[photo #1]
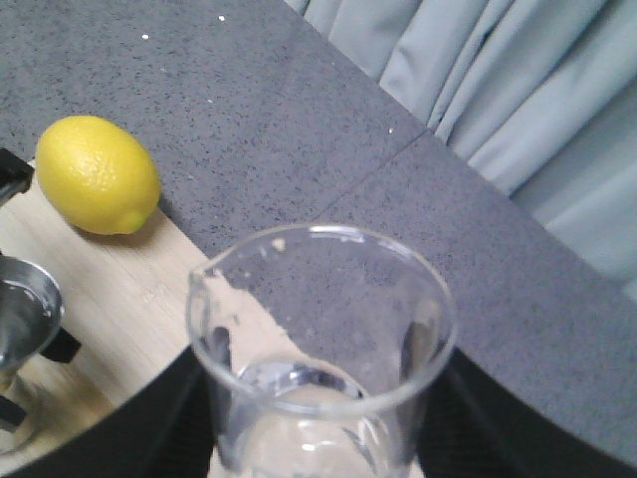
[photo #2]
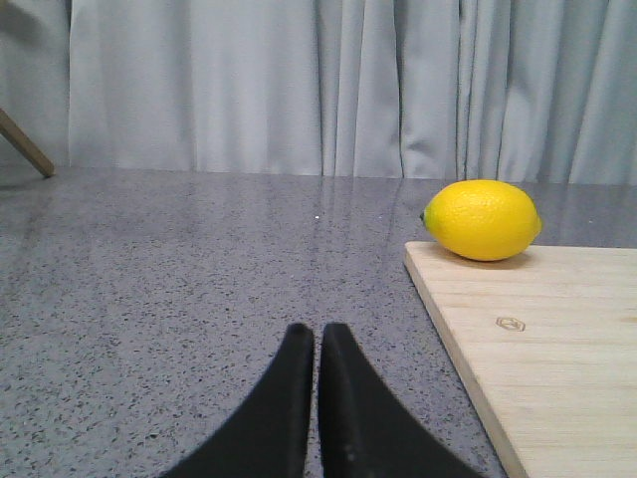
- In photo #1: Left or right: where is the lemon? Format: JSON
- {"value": "left"}
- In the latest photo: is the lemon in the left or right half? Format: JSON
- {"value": "right"}
